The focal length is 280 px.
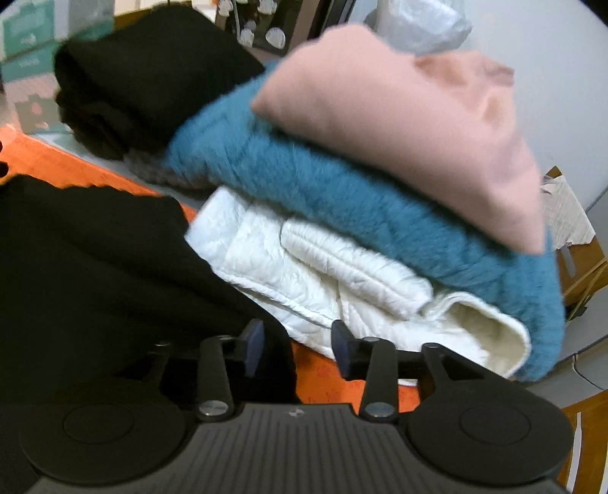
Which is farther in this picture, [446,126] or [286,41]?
[286,41]

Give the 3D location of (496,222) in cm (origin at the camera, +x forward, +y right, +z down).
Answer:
(13.1, 11.5, -2.0)

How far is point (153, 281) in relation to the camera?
0.504ft

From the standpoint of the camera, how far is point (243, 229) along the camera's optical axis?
0.198 m

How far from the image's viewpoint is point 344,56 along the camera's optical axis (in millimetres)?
146

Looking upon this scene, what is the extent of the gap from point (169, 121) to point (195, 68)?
6.4 cm

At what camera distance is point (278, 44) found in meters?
0.487

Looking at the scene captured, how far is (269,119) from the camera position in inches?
6.34

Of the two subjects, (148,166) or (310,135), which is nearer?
(310,135)

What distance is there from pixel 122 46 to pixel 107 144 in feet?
0.391

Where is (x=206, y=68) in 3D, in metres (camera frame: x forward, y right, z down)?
(0.212, -0.083, -0.176)

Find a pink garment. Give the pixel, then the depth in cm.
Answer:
[410, 122], 12.9 cm

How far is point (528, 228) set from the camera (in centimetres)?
12.3

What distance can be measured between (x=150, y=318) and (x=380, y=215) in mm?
150

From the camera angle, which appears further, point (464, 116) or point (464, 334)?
point (464, 334)

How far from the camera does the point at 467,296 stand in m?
0.163

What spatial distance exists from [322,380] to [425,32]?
0.486 meters

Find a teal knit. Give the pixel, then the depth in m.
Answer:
(342, 190), 0.164 m

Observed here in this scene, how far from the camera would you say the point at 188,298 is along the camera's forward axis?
15.8 centimetres
